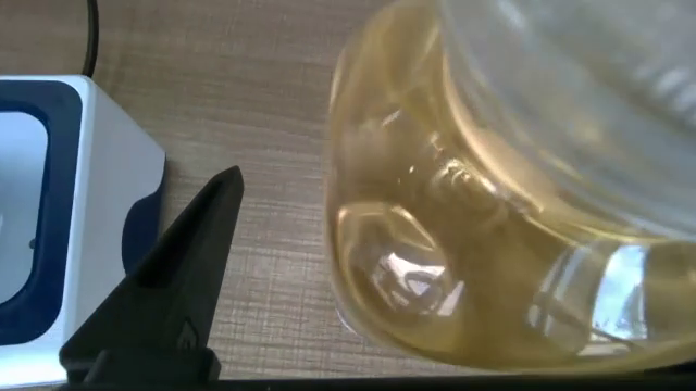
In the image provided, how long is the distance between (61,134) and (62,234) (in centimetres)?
3.9

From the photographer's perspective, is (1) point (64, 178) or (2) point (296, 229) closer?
(1) point (64, 178)

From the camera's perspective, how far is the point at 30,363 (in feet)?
0.393

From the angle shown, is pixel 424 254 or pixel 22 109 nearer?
pixel 22 109

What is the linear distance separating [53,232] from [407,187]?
16.4cm

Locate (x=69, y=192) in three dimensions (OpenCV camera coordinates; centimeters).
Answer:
(-10.5, -0.1, 13.4)

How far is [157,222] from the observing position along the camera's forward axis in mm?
192

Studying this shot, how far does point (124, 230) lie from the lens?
16.2cm

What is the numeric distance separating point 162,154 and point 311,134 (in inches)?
3.54

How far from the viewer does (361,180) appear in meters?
0.208

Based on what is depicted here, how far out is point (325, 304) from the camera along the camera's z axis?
0.692 ft

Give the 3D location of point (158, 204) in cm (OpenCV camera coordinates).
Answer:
(-10.4, 0.6, 19.5)

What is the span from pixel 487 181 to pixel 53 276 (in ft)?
0.687

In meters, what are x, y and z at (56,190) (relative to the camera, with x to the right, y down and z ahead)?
(-0.109, -0.001, 0.132)

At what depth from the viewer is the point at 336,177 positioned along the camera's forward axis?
21.5cm

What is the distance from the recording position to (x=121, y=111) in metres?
0.161

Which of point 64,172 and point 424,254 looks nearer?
point 64,172

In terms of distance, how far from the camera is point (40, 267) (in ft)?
0.415

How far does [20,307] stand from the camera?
123 millimetres

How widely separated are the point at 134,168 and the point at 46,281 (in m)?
0.064
